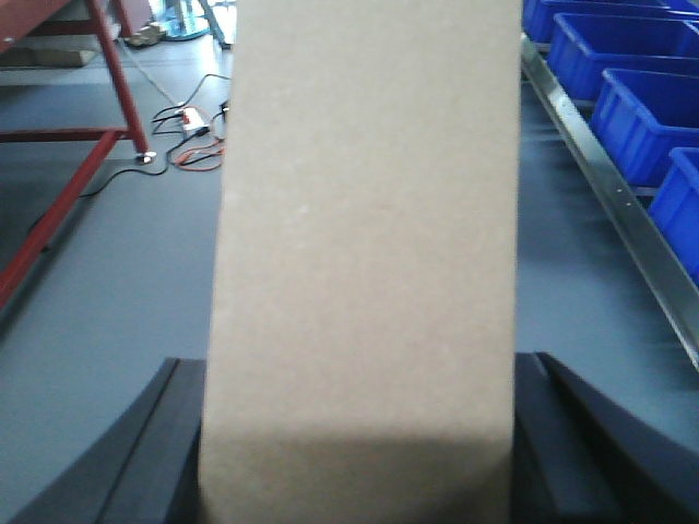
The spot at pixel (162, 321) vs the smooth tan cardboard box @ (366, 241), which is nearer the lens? The smooth tan cardboard box @ (366, 241)
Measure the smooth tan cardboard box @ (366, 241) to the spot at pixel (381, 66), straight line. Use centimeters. 2.8 centimeters
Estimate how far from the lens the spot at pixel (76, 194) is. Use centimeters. 183.9 centimeters
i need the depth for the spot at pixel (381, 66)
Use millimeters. 85 millimeters
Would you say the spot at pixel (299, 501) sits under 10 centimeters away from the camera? Yes
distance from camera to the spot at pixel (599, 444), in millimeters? 78 millimeters
